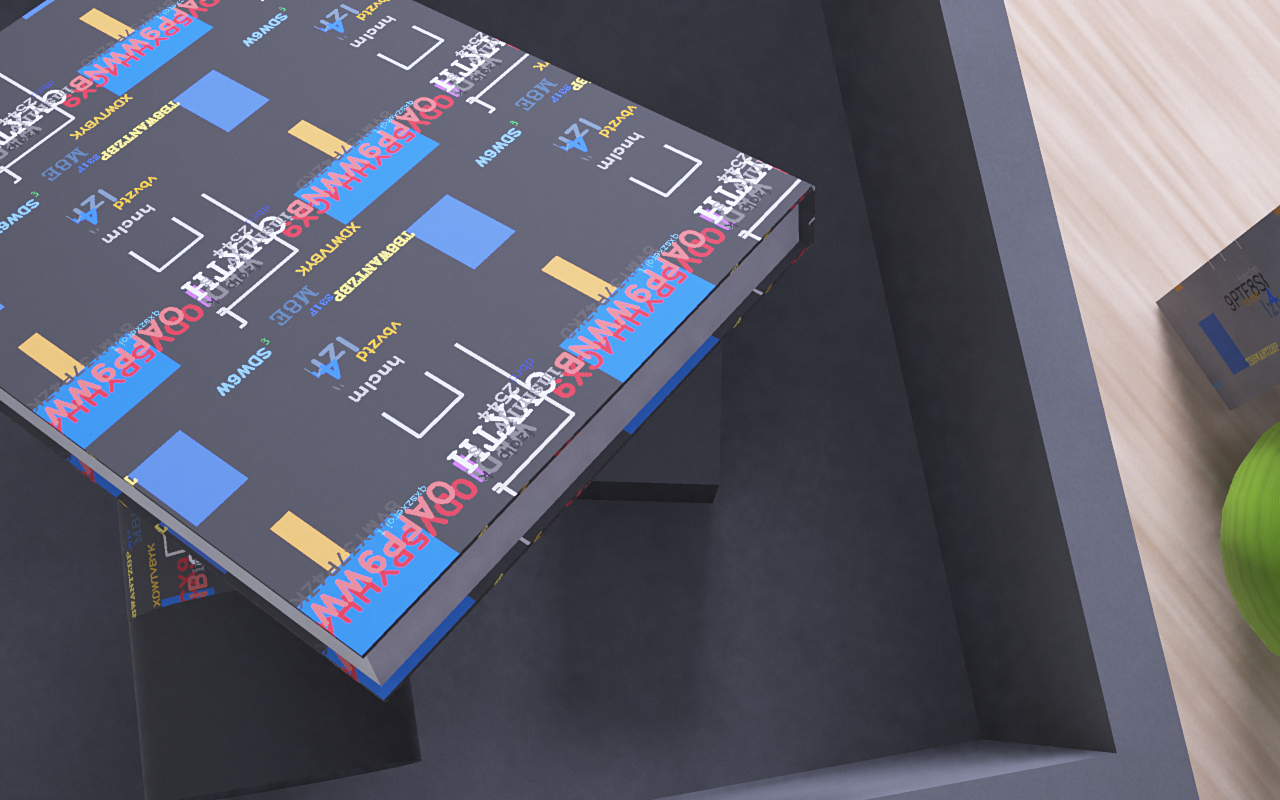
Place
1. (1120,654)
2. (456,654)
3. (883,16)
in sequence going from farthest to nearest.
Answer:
1. (456,654)
2. (883,16)
3. (1120,654)

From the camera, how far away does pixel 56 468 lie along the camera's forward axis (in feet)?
1.368

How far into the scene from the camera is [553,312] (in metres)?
0.264

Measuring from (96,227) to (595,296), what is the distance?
10.1 centimetres

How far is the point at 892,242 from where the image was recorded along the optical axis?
40.5 cm

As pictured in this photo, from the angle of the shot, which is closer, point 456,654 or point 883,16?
point 883,16

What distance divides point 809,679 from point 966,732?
0.044 metres

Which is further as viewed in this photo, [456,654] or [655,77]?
[655,77]

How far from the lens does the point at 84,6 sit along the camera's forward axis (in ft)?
1.090

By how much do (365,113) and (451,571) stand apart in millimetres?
109

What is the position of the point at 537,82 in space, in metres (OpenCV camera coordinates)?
(-0.021, -0.065, 0.302)

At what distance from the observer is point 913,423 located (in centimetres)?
41.8

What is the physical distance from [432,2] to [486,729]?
213 millimetres

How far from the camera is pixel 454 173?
0.288 m

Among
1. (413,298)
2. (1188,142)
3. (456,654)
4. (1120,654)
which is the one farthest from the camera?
(1188,142)

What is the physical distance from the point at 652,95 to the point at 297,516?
0.233m

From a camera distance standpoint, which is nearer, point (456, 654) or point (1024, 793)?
point (1024, 793)

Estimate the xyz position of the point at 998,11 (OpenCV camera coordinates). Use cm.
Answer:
(7.7, -8.3, 31.8)

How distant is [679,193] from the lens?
279 millimetres

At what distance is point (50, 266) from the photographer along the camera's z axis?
28.2 cm

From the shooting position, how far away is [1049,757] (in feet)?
1.001

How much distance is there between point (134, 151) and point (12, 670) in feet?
0.580

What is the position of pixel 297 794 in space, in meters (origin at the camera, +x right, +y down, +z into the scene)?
(-0.092, 0.106, 0.399)
